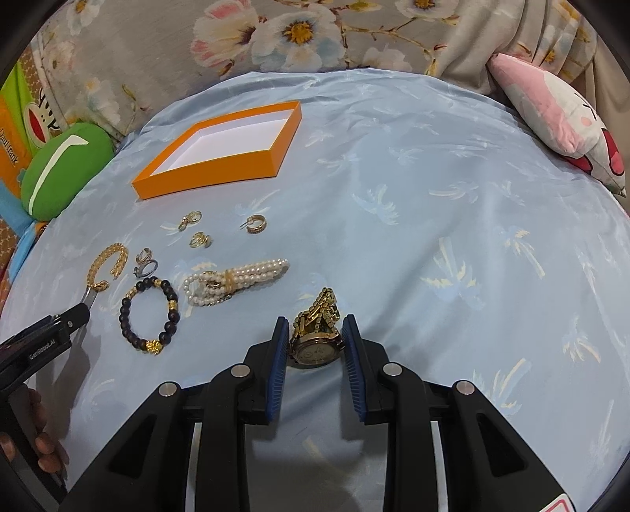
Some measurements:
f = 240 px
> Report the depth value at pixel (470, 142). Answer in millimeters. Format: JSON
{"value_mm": 275}
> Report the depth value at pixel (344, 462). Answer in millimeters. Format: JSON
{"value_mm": 84}
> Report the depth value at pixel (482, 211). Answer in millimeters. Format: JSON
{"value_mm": 165}
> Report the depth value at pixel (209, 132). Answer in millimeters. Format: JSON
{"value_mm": 380}
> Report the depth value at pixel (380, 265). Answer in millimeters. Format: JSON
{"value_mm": 151}
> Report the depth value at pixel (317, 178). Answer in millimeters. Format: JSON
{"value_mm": 225}
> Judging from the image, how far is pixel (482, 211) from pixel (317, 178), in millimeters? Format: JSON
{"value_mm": 155}
